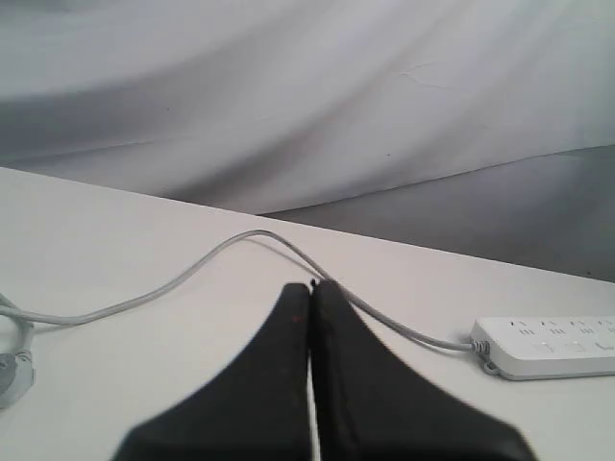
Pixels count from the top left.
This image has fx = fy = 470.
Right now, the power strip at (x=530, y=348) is 0.43 meters from the gripper tips.
